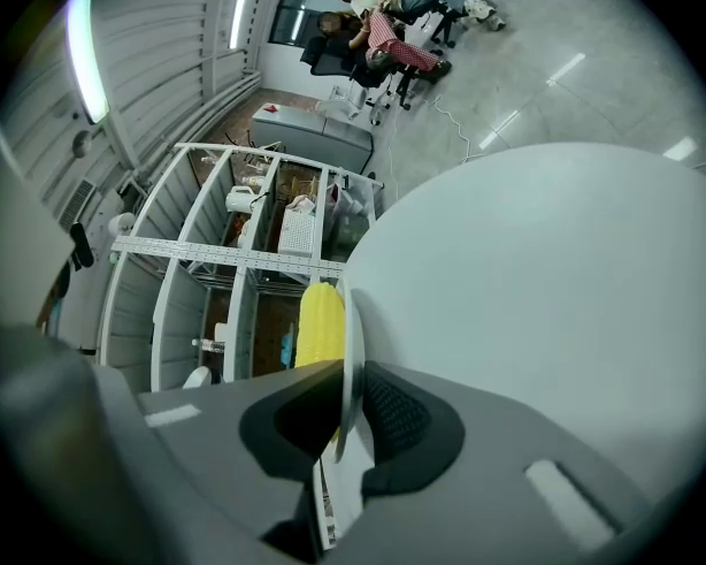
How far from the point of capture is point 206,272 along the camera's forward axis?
1201 millimetres

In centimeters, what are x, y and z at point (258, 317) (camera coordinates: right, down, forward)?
(-78.1, 28.7, 133.1)

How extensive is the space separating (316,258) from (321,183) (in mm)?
649

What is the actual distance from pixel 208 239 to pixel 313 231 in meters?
0.850

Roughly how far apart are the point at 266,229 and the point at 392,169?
48.22 inches

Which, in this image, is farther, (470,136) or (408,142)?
(408,142)

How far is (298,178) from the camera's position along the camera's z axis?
130.8 cm

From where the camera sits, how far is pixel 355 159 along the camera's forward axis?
182.5 centimetres

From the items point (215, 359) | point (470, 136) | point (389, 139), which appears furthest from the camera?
point (389, 139)

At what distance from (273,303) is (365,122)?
252.3cm

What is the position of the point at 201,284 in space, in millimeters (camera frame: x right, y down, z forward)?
(-1137, 24, 1081)

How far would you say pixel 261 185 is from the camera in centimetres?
111.5

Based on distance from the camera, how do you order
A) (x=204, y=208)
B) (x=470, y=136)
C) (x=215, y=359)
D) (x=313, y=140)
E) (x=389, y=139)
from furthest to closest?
(x=313, y=140), (x=389, y=139), (x=215, y=359), (x=204, y=208), (x=470, y=136)

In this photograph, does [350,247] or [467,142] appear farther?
[350,247]

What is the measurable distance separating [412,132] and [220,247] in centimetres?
158.7

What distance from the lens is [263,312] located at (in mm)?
1362

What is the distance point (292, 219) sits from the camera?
41.50 inches

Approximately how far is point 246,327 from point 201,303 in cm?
47.1

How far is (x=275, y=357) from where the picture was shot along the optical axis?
131.0 centimetres

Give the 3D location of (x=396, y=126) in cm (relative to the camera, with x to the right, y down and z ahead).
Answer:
(41.2, -152.0, 131.6)

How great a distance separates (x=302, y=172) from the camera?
1528 mm

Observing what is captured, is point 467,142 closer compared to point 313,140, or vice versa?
point 467,142

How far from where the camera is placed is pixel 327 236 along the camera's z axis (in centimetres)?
137.4
